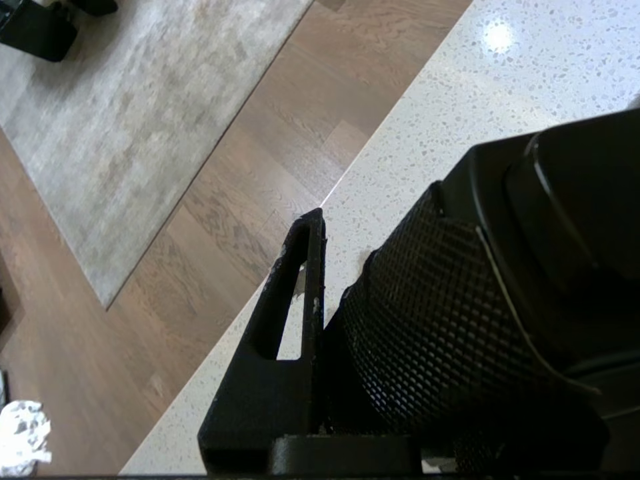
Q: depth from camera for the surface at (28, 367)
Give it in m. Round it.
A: 2.2
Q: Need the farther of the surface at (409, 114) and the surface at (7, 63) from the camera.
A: surface at (7, 63)
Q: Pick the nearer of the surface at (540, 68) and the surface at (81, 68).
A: surface at (540, 68)
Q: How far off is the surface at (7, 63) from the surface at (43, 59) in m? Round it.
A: 0.8
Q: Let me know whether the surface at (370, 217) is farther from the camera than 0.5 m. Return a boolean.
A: False
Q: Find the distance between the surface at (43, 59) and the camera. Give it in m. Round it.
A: 2.5
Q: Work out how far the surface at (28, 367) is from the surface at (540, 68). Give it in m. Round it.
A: 2.6
